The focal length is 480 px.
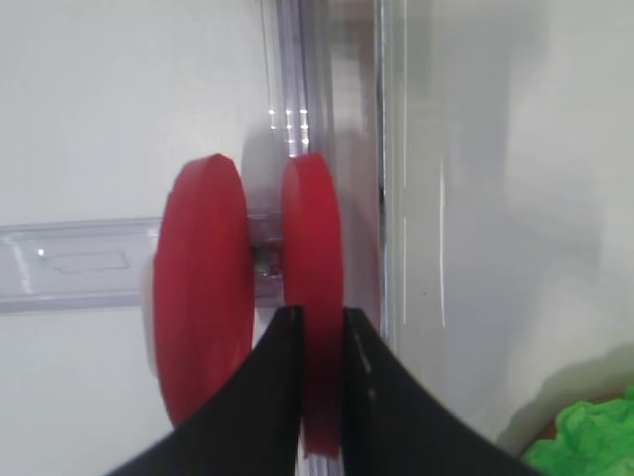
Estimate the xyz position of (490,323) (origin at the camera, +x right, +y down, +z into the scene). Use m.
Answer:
(0.067, 0.042, 0.191)

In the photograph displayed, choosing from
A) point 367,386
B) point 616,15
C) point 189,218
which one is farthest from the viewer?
point 616,15

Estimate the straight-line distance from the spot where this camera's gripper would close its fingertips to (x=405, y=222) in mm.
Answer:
72

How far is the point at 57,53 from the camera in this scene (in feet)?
0.550

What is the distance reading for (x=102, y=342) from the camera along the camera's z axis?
0.195 m

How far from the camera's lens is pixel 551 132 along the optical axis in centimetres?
17.1

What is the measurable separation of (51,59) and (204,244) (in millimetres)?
103

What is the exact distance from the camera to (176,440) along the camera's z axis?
6.6 cm

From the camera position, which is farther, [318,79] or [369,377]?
[318,79]

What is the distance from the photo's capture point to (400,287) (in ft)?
0.616

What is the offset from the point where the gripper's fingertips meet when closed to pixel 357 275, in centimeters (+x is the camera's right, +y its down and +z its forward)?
(1.4, -0.5, 6.6)

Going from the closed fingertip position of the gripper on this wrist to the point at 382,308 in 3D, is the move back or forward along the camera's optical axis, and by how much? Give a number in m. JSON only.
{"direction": "forward", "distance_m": 0.069}

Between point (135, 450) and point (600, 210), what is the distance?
8.23 inches

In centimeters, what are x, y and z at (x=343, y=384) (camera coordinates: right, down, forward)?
(0.5, 3.5, 10.1)

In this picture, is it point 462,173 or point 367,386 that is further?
point 462,173

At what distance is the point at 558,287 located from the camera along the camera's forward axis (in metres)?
0.186

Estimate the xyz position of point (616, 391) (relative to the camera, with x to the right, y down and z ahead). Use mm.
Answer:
(120, 71, 197)

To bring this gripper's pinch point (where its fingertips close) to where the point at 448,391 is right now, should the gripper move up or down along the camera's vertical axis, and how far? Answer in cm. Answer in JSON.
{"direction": "down", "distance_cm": 4.3}

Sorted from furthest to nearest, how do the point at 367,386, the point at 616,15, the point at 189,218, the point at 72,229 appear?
the point at 72,229 → the point at 616,15 → the point at 189,218 → the point at 367,386

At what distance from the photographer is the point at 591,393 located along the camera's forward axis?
7.78 inches

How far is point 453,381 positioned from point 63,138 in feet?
0.575

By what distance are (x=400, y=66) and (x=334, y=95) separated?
2.4 centimetres

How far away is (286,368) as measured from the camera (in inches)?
3.45

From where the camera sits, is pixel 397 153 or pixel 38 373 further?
pixel 38 373

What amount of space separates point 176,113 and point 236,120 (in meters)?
0.021

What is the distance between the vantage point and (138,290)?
0.189m

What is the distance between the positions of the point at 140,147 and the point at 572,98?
15.2 cm
